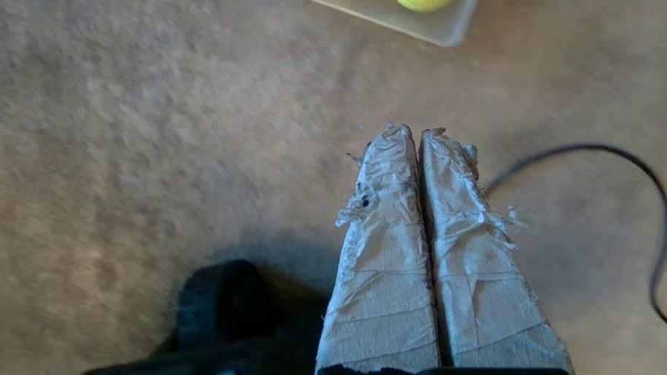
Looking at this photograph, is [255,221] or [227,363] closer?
[227,363]

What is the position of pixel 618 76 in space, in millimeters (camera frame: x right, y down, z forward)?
(295, -115, 458)

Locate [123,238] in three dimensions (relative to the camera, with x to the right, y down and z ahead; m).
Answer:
(-0.283, 0.068, 0.667)

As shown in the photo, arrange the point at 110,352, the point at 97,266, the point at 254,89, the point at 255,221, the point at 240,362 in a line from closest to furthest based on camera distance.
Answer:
1. the point at 240,362
2. the point at 254,89
3. the point at 255,221
4. the point at 97,266
5. the point at 110,352

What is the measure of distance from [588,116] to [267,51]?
35.2 centimetres

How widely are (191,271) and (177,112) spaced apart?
0.242 m

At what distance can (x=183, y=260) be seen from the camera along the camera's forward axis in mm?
674

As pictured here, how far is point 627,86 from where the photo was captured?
46.2 centimetres

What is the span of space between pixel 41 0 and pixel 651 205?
2.348 ft

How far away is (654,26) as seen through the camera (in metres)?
0.428

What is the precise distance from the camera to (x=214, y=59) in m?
0.513

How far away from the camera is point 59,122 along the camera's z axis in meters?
0.582

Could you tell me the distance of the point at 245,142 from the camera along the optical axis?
0.560 meters

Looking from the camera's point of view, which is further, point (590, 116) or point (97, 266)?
point (97, 266)

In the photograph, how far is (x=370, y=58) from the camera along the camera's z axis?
0.487 m

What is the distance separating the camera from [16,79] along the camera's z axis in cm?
55.8

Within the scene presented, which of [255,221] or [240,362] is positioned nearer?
[240,362]

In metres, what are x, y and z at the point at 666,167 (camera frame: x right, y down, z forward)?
(0.381, -0.022, 0.504)

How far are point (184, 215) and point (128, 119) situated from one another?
13.9cm

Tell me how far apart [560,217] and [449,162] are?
513 millimetres

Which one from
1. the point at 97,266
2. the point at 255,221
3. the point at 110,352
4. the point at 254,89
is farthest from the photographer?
the point at 110,352

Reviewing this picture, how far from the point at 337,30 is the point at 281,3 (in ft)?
0.200

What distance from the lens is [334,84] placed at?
1.668 feet
